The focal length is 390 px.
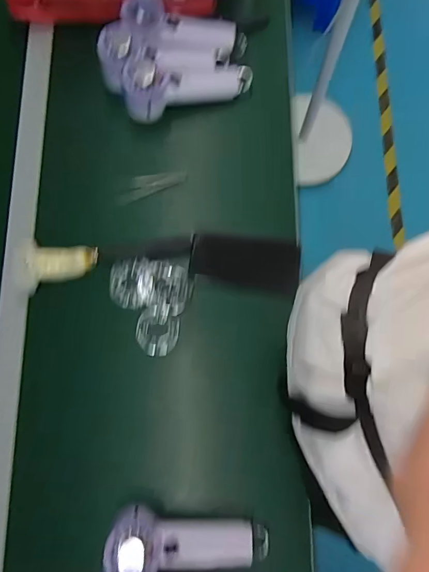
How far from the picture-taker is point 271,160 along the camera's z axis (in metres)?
0.75

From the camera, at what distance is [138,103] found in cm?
58.5

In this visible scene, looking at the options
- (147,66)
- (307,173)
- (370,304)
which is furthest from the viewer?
(307,173)

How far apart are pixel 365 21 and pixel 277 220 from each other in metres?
1.29

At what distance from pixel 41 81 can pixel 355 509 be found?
756mm

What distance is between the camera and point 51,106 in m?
0.69

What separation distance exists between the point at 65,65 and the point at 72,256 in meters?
0.36

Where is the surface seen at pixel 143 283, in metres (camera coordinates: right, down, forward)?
(-0.102, -0.003, 0.560)

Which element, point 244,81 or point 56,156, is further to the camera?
point 56,156

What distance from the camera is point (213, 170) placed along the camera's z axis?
2.526ft

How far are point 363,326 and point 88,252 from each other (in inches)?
15.31

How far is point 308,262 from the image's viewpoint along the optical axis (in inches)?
56.11

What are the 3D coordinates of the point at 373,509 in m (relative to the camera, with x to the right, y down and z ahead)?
(0.134, 0.188, 0.330)

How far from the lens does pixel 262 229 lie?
0.82 meters

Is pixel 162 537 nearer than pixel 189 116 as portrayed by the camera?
Yes

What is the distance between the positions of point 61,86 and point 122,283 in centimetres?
38.8

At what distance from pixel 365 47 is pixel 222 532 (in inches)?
67.72

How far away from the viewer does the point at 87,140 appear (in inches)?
28.85

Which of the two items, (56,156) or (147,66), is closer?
(147,66)

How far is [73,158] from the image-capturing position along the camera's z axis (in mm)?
737

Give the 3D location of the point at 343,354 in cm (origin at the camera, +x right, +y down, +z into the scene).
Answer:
(11.2, 5.9, 33.8)

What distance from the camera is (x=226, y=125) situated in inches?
28.19

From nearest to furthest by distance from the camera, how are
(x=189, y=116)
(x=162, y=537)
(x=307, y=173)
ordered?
(x=162, y=537) → (x=189, y=116) → (x=307, y=173)
